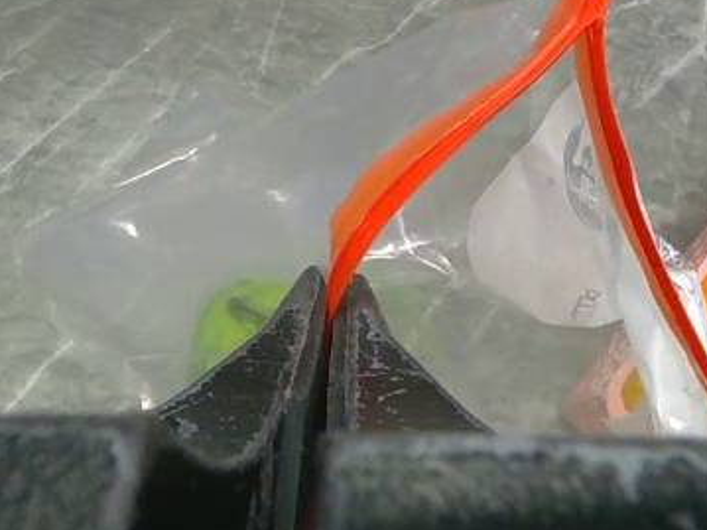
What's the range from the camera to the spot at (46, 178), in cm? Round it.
43
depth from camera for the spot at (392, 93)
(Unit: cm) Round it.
47
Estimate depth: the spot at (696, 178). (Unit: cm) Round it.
49
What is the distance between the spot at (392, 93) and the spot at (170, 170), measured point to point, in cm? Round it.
14
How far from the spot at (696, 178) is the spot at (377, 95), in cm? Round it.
21
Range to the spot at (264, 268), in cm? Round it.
44
